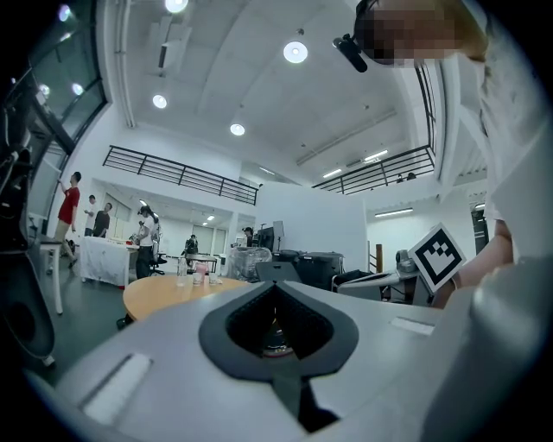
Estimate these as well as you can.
lens-to-surface at (254, 207) distance (metres)	5.47
the surface at (248, 177) depth (metres)	7.43
the surface at (393, 180) depth estimate (metres)	3.13
more distant: the surface at (347, 255) or the surface at (256, 121)	surface at (256, 121)
